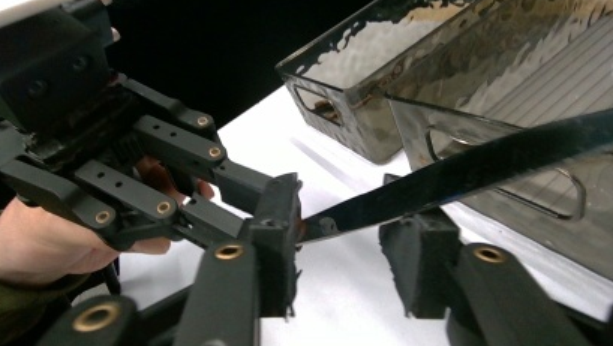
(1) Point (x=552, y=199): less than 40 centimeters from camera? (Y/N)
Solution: Y.
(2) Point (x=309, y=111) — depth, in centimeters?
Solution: Depth: 34.2 centimeters.
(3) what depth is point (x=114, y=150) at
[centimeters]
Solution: I'd estimate 15.6 centimeters.
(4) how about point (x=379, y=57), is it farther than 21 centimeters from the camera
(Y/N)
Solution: Y.
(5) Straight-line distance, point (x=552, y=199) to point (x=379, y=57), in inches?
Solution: Straight line: 10.9 inches.
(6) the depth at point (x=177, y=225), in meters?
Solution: 0.129 meters.
